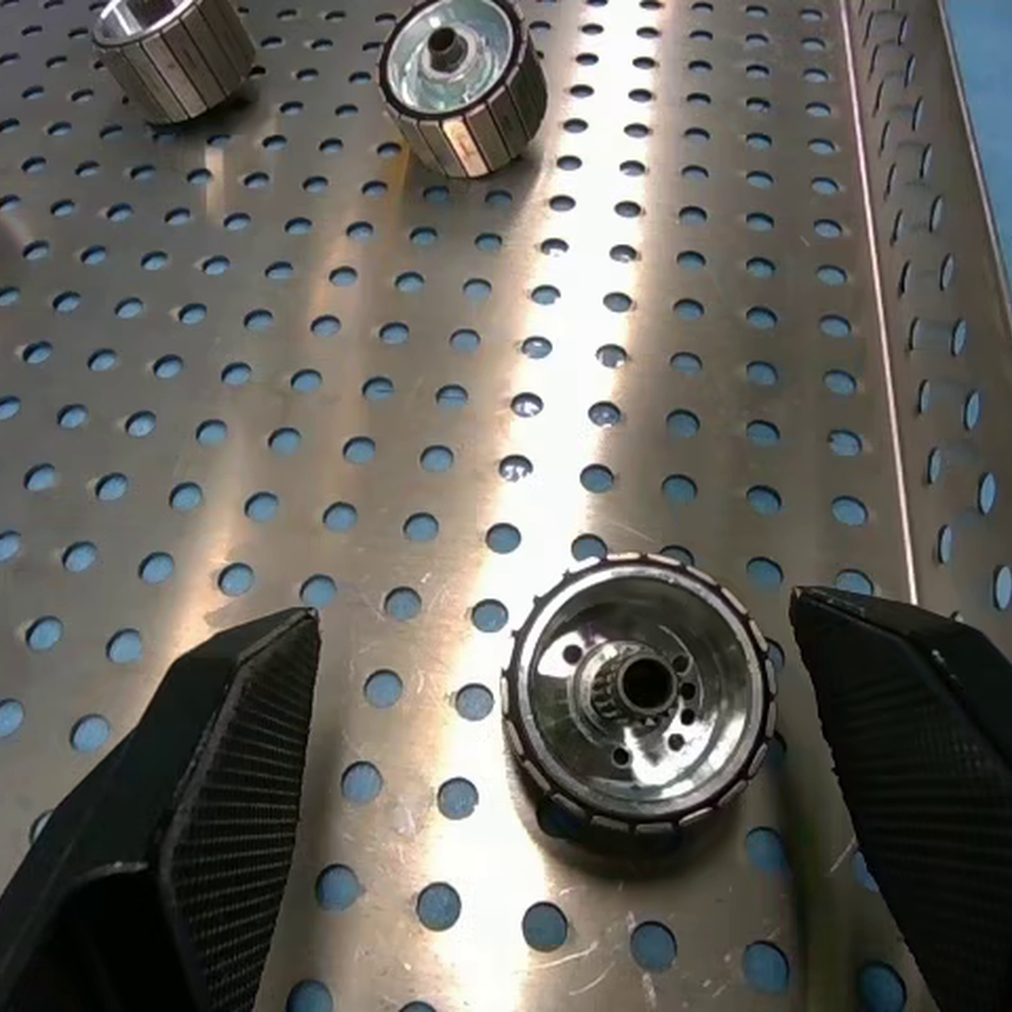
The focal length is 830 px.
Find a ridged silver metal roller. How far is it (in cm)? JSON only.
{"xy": [460, 72], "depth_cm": 18.5}
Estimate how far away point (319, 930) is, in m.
0.113
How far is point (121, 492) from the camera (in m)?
0.154
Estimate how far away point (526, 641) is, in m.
0.116
